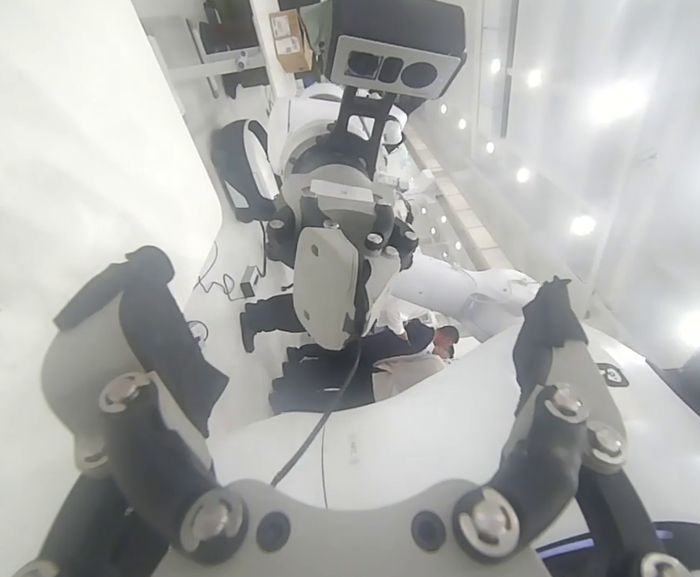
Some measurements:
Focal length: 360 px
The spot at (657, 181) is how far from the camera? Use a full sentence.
In camera coordinates, the spot at (657, 181) has a depth of 3.81 metres.

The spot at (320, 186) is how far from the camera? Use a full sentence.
In camera coordinates, the spot at (320, 186) has a depth of 0.22 metres.

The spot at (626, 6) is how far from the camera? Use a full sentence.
In camera coordinates, the spot at (626, 6) has a depth of 3.62 metres.

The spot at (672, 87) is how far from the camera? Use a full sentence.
In camera coordinates, the spot at (672, 87) has a depth of 3.45 metres.

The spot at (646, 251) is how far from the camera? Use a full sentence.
In camera coordinates, the spot at (646, 251) has a depth of 4.16 metres.

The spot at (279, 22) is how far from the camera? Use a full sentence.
In camera coordinates, the spot at (279, 22) has a depth of 1.94 metres.

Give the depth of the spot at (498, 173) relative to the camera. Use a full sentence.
The spot at (498, 173) appears at a camera distance of 6.20 metres.

